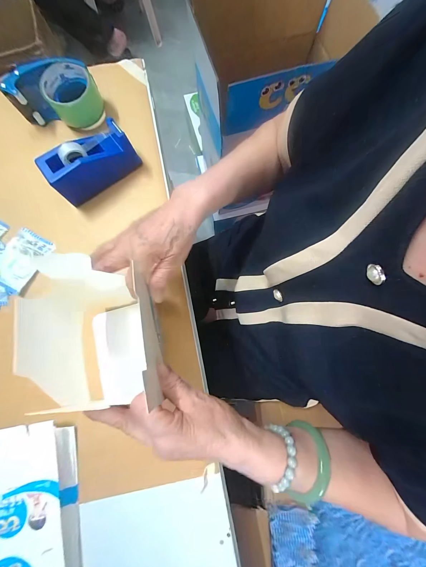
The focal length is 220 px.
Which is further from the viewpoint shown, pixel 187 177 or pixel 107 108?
pixel 187 177

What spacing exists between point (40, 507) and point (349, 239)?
49.5 centimetres

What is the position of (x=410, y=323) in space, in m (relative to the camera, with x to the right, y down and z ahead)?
(0.147, 0.029, 0.165)

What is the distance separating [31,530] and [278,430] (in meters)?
0.353

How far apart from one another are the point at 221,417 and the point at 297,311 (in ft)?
0.445

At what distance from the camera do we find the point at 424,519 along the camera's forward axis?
0.682 feet

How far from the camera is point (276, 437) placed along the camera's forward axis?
0.768 ft

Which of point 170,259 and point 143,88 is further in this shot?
point 143,88

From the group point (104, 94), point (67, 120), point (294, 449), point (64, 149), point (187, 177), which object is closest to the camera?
point (294, 449)

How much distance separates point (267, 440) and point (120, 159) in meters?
0.466

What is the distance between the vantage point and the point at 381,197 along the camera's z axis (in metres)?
0.167

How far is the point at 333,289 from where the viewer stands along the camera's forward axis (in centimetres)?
21.3

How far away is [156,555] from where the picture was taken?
343 millimetres

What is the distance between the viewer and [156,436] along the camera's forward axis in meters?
0.196

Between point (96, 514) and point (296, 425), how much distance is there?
13.64 inches

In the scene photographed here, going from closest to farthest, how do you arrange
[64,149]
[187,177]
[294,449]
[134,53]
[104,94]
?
1. [294,449]
2. [64,149]
3. [104,94]
4. [187,177]
5. [134,53]

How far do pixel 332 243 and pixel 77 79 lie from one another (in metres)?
0.546

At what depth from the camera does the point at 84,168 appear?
1.198 feet

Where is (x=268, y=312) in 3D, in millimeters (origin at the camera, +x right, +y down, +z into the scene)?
(80, 42, 323)

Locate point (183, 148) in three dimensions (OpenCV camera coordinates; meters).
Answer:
(-0.153, -0.708, 1.166)

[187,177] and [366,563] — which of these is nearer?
[366,563]

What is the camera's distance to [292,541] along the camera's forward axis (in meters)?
0.371

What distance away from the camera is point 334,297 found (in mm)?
213
